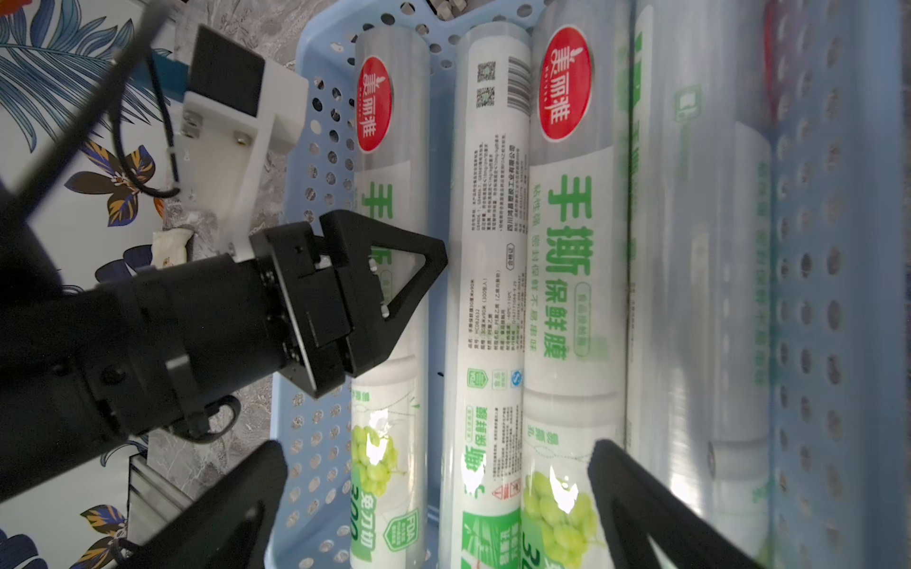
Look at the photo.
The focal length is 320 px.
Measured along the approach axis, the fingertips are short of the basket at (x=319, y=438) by 9.5 centimeters.
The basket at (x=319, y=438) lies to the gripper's left.
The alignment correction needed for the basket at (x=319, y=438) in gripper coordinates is 9.1 centimeters left and 11.0 centimeters down.
